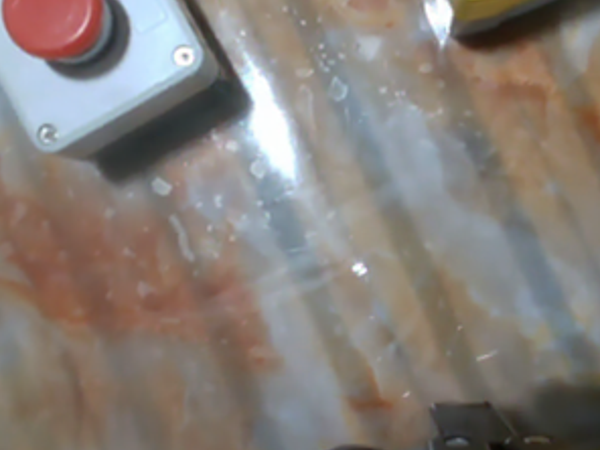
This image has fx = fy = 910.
> the depth at the spot at pixel column 471, row 378, in metres?
0.392
> depth from camera for the spot at pixel column 469, row 266
I need it in metres.
0.393
> I'd like the distance from the camera to the spot at pixel column 246, row 11. I need it in metres.
0.403
